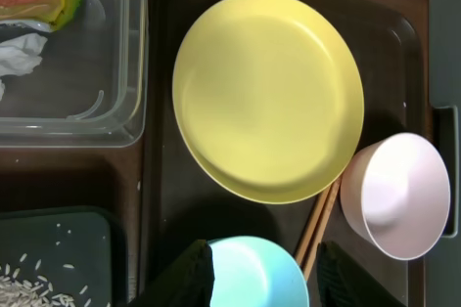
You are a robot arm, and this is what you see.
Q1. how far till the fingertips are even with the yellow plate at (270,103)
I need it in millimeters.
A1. 208 millimeters in the pointing direction.

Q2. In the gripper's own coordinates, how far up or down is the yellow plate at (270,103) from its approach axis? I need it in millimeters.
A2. It's 22 millimeters down in the gripper's frame.

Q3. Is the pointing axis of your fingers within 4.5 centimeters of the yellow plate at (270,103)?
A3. yes

